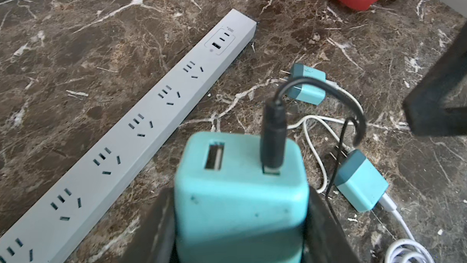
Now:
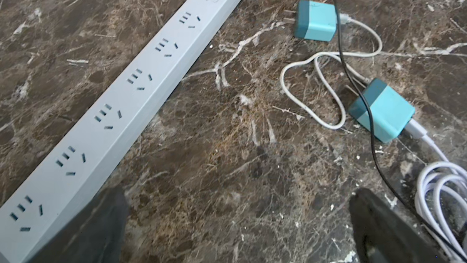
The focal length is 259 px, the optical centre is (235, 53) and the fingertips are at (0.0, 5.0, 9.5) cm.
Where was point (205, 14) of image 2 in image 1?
[208, 66]
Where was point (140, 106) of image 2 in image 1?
[139, 153]
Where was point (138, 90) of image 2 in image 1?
[138, 136]
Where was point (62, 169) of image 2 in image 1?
[57, 213]
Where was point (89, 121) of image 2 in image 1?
[87, 164]
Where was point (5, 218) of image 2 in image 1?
out of view
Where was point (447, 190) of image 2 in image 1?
out of view
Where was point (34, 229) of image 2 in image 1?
out of view
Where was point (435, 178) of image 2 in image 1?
[401, 253]
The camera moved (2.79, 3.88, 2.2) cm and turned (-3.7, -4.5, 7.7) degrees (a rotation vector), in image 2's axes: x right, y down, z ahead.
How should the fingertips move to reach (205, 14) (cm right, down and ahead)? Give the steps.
Same point in image 1: (208, 66)
Lens distortion: small, but non-square pixels can throw off triangulation
Estimated depth ≈ 30.2 cm
Right of the camera ≈ -3.5 cm
Down from the camera ≈ -4.3 cm
From the fingertips = (right, down, depth) - fingertips = (-3.5, -4.3, 30.2) - (0.0, 5.0, 9.5) = (-3.5, -9.3, 20.7) cm
Between the fingers? no
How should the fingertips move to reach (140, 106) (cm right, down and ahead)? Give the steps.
Same point in image 1: (139, 153)
Lens distortion: small
Without the rotation = (139, 153) rotated by (3.7, 4.5, -7.7) degrees = (176, 142)
Disparity in x = 176 - 140 = 36 px
Pixels from centre = 176 - 235 = -59 px
Depth = (focal length · move right - pixels from centre · move ahead) / disparity = (259 · 2.79 - (-59) · 2.2) / 36 = (722.61 - (-129.8)) / 36 = 852.41 / 36 = 23.7 cm
Right of the camera ≈ -8.7 cm
Down from the camera ≈ 4.5 cm
From the fingertips = (right, down, depth) - fingertips = (-8.7, 4.5, 23.7) - (0.0, 5.0, 9.5) = (-8.7, -0.5, 14.2) cm
Between the fingers? no
